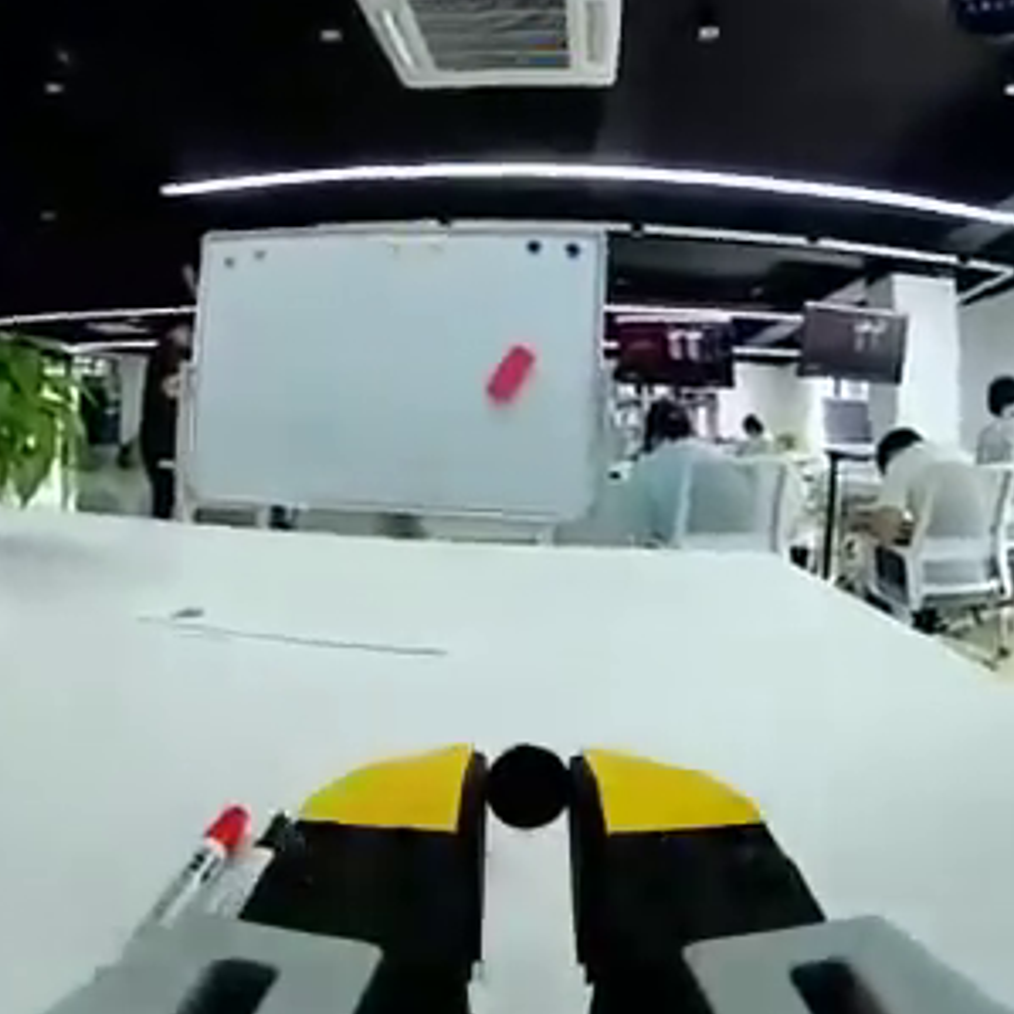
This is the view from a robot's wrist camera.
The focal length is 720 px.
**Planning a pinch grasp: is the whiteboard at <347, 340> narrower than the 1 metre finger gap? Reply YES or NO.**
YES

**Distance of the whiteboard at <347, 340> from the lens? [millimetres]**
1475 millimetres

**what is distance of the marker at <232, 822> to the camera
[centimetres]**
25.5 centimetres

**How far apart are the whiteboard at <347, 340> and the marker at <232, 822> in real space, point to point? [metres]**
1.288 metres

